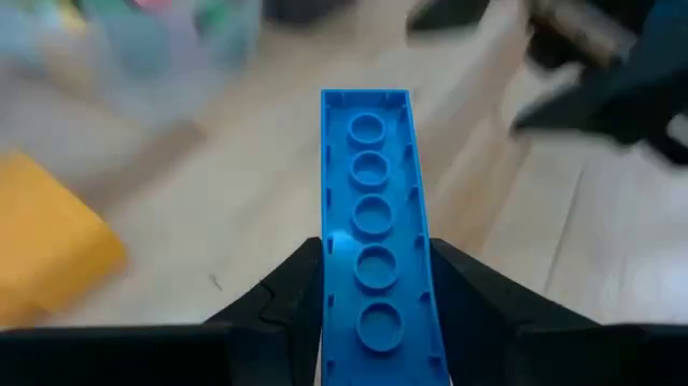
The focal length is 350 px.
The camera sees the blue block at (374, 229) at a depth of 103 millimetres.
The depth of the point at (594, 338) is 42 millimetres.
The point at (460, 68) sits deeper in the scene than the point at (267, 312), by 264 millimetres.
